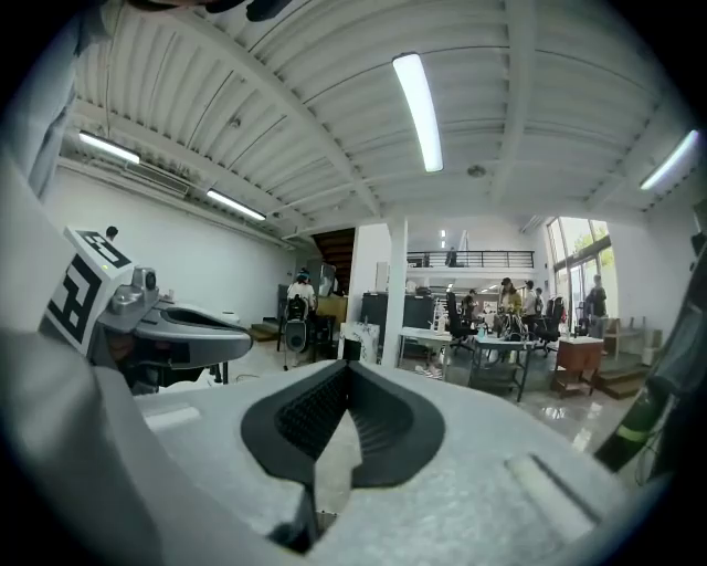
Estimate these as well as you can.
Compute the norm of the vector from the surface at (320, 333) to the surface at (386, 194). I need it in metres. Round it. -> 2.6
Which is closer to where the photo was taken from, the surface at (320, 333) or the surface at (307, 156)? -> surface at (307, 156)
The surface at (358, 178) and the surface at (302, 287): distance in metres? Round it. -> 1.8
Could you estimate how far the surface at (331, 303) is from the camera in metres? Round it. -> 3.1
From where this photo was taken, how far away is the surface at (358, 178) in metres? Round it. -> 2.1
does the surface at (386, 194) exceed 2 m in distance from the camera
Yes or no? -> yes
Pick the farther one: the surface at (232, 211) or the surface at (302, 287). -> surface at (232, 211)
